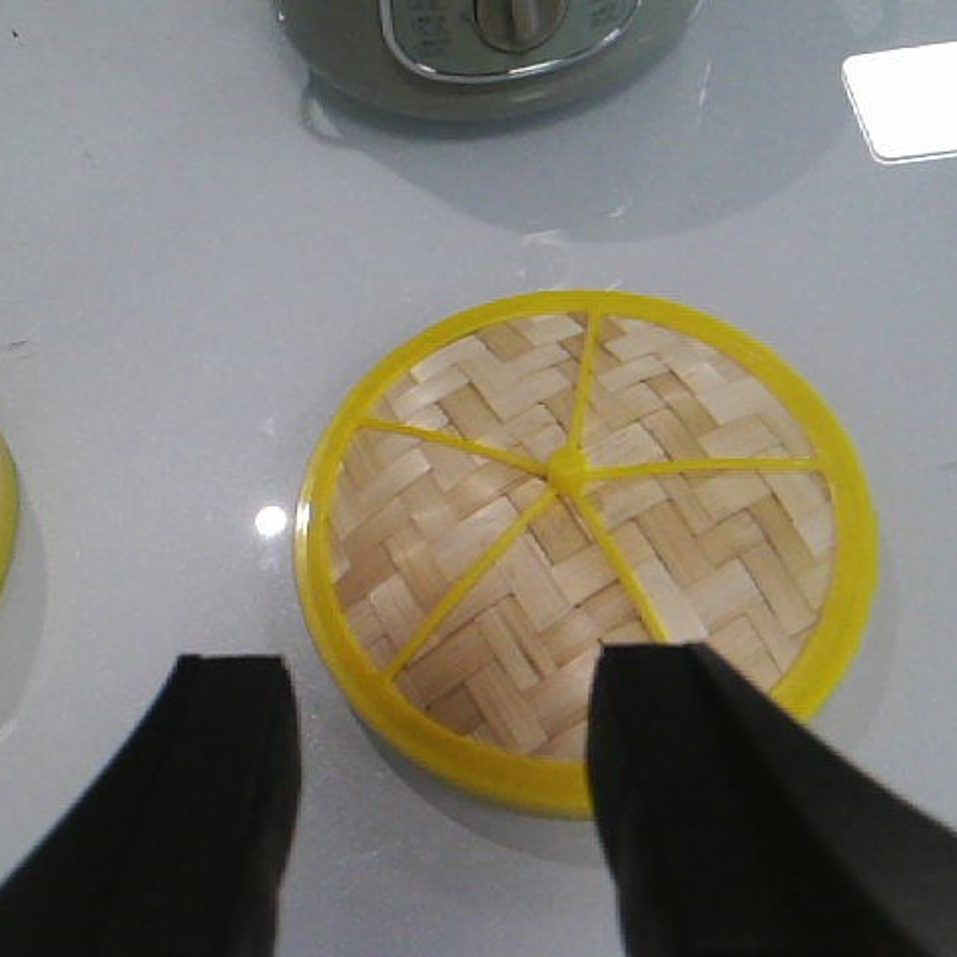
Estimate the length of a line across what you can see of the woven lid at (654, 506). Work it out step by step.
Physical size ≈ 22.1 cm
Opposite edges: (319, 654), (839, 425)
Size in the image = √((839 - 319)² + (654 - 425)²) = 568 px
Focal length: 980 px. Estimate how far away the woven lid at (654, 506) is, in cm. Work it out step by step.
Depth = focal length × physical size / size in the image = 980 × 22.1 / 568 = 38.1 cm
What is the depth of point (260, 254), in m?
0.51
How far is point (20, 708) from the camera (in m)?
0.39
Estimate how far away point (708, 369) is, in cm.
40.4
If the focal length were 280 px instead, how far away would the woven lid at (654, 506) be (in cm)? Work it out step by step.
Depth = focal length × physical size / size in the image = 280 × 22.1 / 568 = 10.9 cm
